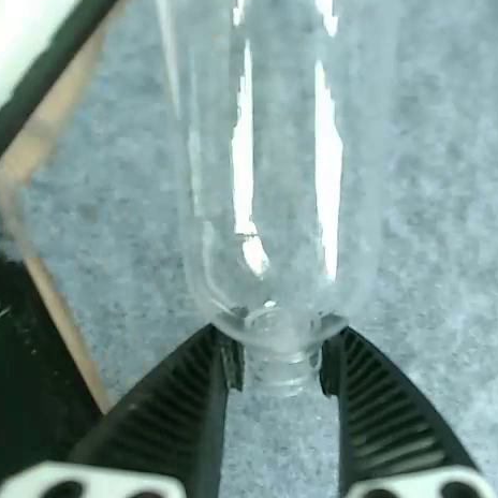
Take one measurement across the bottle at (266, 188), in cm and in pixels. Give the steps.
Actual size ~ 5.2 cm
Opposite edges: (180, 188), (382, 188)
Size in the image = 382 - 180 = 202 px
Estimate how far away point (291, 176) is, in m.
0.114
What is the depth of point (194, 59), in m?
0.115
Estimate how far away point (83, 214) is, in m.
0.129
